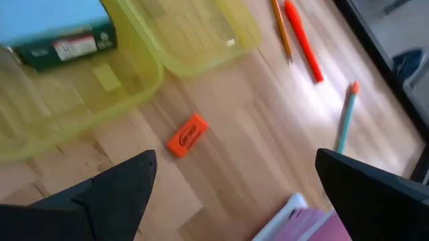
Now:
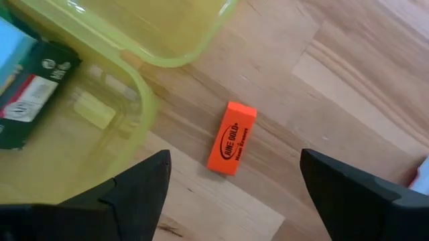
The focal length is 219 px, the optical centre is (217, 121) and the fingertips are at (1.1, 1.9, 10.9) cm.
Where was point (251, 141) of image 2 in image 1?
[199, 143]
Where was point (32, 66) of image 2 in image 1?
[96, 32]
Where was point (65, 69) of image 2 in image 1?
[108, 45]
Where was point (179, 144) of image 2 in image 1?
[152, 124]
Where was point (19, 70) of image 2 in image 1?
[89, 30]
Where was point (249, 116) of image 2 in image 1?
[204, 125]
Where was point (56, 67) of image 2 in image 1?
[104, 41]
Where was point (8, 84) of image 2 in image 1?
[76, 33]
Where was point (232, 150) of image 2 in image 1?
[187, 141]
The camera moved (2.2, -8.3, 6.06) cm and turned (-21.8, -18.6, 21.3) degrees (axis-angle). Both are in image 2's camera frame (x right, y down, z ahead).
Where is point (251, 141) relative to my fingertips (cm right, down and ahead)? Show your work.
In image 1: (199, 143)
Lens distortion: small
Corrected for the turn = (199, 143) rotated by (21.8, 18.6, -21.3) degrees = (265, 50)
Shift in y = 50 − 141 = -91 px
Pixels from centre = 50 − 121 = -71 px
Depth = (focal length × move down − pixels from centre × move ahead) / shift = (219 × (-8.3) − (-71) × 6.06) / (-91) = (-1817.7 − (-430.26)) / (-91) = -1387.44 / (-91) = 15.2 cm
Right of the camera = (x − centre x) × depth / focal length = (251 − 217) × 15.2 / 219 = 2.4 cm
Down from the camera = (y − centre y) × depth / focal length = (141 − 121) × 15.2 / 219 = 1.4 cm
From the fingertips = (right, down, depth) − fingertips = (2.4, 1.4, 15.2) − (1.1, 1.9, 10.9) = (1.3, -0.5, 4.3) cm
Between the fingers? no
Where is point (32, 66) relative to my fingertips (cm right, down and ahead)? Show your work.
In image 1: (96, 32)
Lens distortion: small
Corrected for the turn = (96, 32) rotated by (21.8, 18.6, -21.3) degrees = (122, -17)
Shift in x = 122 − 32 = 90 px
Pixels from centre = 122 − 217 = -95 px
Depth = (focal length × move right − pixels from centre × move ahead) / shift = (219 × 2.2 − (-95) × 6.06) / 90 = (481.8 − (-575.7)) / 90 = 1057.5 / 90 = 11.8 cm
Right of the camera = (x − centre x) × depth / focal length = (32 − 217) × 11.8 / 219 = -10.0 cm
Down from the camera = (y − centre y) × depth / focal length = (66 − 121) × 11.8 / 219 = -3.0 cm
From the fingertips = (right, down, depth) − fingertips = (-10.0, -3.0, 11.8) − (1.1, 1.9, 10.9) = (-11.1, -4.9, 0.9) cm
Between the fingers? no
